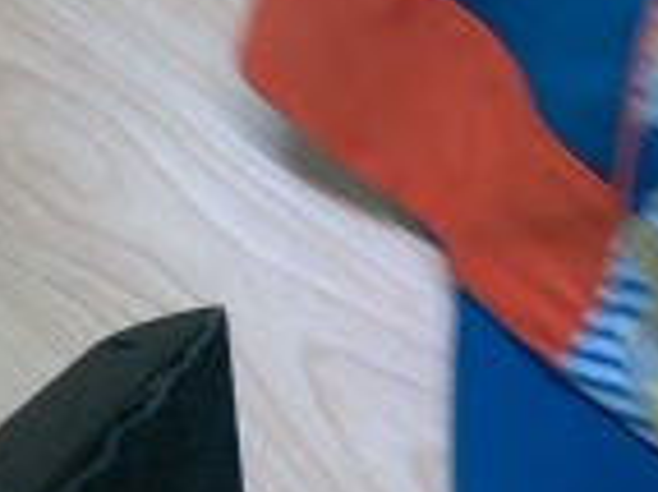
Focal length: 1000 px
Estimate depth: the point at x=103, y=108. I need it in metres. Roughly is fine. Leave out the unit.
0.22
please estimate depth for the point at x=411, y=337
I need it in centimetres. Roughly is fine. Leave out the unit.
18
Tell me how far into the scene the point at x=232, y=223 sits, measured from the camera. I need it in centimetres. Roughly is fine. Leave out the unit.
20
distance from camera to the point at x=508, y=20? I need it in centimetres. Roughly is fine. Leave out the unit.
17
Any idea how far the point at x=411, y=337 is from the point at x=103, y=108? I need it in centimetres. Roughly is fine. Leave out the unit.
8
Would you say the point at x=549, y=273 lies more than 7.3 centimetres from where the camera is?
Yes.
